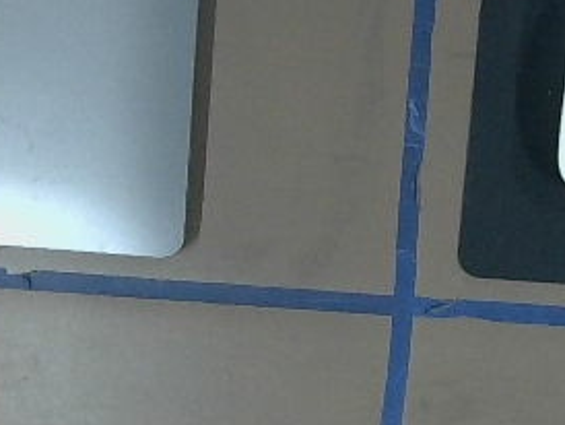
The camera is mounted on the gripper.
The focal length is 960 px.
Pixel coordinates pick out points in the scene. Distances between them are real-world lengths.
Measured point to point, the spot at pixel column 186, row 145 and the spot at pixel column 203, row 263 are 0.06 meters apart.
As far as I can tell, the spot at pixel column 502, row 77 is 0.45 meters from the camera.
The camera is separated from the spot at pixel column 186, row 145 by 0.45 meters.
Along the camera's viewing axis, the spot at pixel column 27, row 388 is 0.47 meters out.
